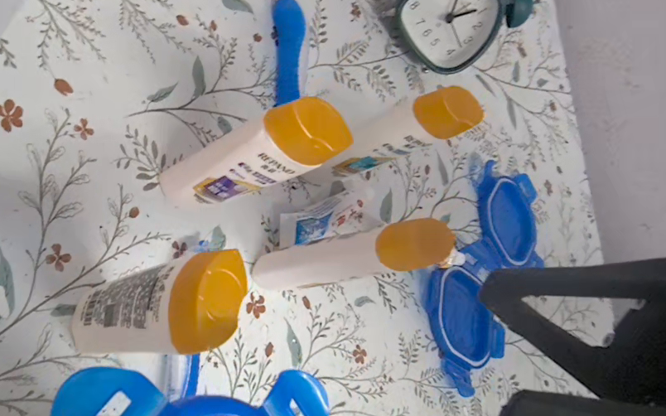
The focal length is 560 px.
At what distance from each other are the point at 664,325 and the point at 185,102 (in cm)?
26.1

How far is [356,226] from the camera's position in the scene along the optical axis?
18.33 inches

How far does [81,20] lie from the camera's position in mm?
314

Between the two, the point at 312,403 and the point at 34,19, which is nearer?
the point at 312,403

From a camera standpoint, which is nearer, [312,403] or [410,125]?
[312,403]

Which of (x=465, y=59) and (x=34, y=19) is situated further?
(x=465, y=59)

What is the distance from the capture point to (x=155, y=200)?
0.329m

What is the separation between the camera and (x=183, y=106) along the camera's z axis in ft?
1.181

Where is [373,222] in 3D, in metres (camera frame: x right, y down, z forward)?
(0.025, 0.012, 0.482)

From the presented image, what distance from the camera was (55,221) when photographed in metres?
0.276

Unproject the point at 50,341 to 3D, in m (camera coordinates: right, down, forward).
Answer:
(-0.146, 0.066, 0.261)

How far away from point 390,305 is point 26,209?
30.3 centimetres

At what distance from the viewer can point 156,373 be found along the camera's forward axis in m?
0.305

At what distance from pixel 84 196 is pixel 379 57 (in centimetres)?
32.0

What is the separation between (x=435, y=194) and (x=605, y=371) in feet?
0.987

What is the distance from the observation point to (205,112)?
374mm

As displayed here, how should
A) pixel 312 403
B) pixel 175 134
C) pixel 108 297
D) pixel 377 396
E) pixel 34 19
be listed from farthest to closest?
pixel 377 396, pixel 175 134, pixel 34 19, pixel 108 297, pixel 312 403

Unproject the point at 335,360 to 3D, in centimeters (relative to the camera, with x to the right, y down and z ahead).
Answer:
(-0.2, 10.3, 41.9)

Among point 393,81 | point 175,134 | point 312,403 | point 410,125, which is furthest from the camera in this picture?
point 393,81

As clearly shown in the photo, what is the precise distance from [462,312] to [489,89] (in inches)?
9.01

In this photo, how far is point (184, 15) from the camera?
0.377 m

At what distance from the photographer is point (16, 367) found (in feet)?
0.804

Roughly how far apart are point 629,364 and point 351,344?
203 millimetres
